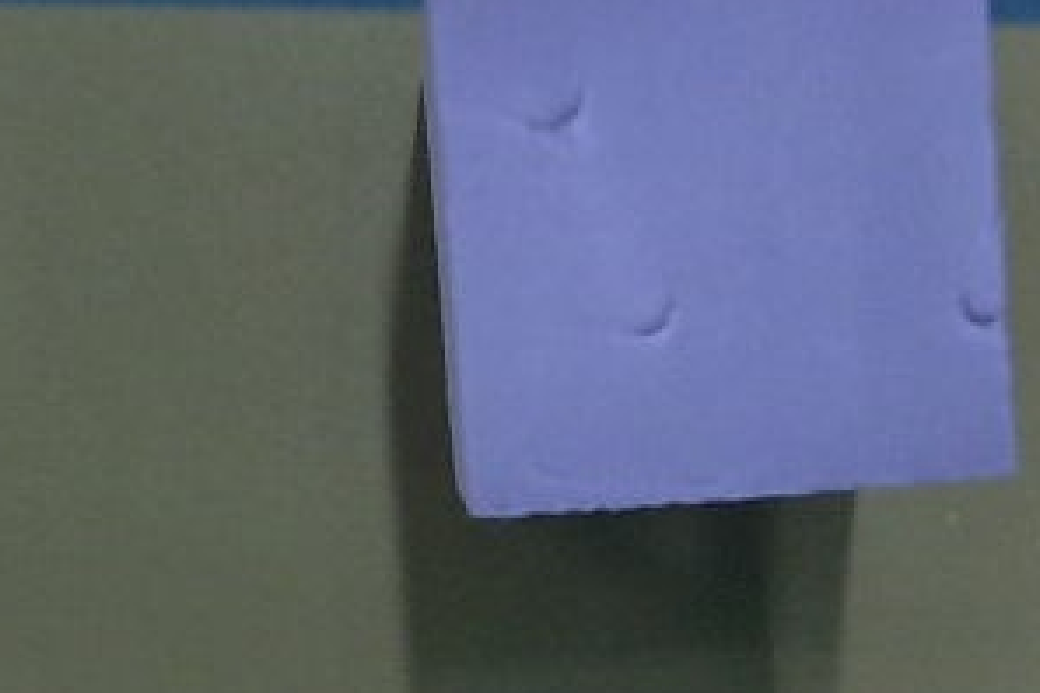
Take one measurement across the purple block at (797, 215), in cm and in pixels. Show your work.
Real size ~ 7.1 cm
Endpoints: (439, 240), (998, 202)
Apparent size = sqrt((998 - 439)**2 + (240 - 202)**2) = 560 px
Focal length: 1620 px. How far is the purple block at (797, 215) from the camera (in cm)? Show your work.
Depth = focal length * real size / apparent size = 1620 * 7.1 / 560 = 20.5 cm
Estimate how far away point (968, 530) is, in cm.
26.4
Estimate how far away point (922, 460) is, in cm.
20.4
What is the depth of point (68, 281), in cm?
25.9
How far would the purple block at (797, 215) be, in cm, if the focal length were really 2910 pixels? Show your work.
Depth = focal length * real size / apparent size = 2910 * 7.1 / 560 = 36.9 cm
